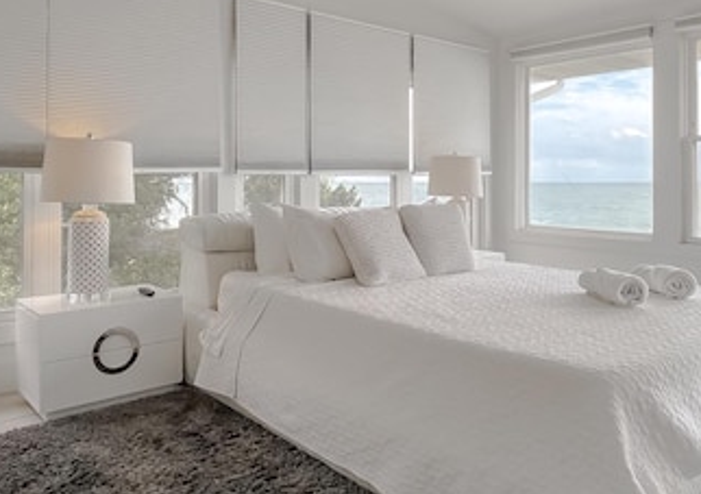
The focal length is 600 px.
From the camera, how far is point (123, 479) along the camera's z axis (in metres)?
2.23

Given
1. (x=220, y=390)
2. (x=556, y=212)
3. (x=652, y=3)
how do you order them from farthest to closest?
1. (x=556, y=212)
2. (x=652, y=3)
3. (x=220, y=390)

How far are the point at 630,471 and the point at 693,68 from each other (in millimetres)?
3800

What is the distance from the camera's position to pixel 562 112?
5.06 metres

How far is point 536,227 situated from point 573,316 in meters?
3.23

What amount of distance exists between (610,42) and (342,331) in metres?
3.57

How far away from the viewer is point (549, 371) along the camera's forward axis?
1.65 m

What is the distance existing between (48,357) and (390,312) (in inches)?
62.0

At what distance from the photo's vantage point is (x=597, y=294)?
93.4 inches

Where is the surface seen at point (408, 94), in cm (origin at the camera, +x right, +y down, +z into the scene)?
(46, -121, 464)

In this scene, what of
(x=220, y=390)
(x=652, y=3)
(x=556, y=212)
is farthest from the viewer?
(x=556, y=212)

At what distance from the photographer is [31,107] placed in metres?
3.01

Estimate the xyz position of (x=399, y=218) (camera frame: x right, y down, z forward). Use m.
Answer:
(0.26, -0.16, 3.19)

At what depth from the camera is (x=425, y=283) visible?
9.33ft

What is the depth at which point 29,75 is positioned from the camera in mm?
2985

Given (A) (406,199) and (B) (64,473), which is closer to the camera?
(B) (64,473)

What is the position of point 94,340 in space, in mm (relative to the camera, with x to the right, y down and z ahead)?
(-1189, 422, 2868)

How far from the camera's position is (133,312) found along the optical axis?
299 centimetres

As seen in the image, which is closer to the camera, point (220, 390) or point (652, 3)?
point (220, 390)

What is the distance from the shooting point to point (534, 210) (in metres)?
5.32

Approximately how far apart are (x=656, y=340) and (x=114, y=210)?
2.80 metres

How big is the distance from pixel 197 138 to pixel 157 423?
5.44 ft
